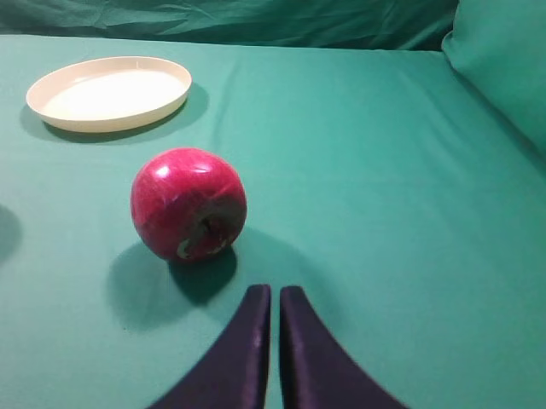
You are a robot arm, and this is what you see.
From the viewpoint of this photo, the pale-yellow plate is 0.529 m away.
The apple is roughly 0.077 m across.
Between the pale-yellow plate at pixel column 110, row 91 and the apple at pixel column 188, row 215, the distance is 0.336 m.
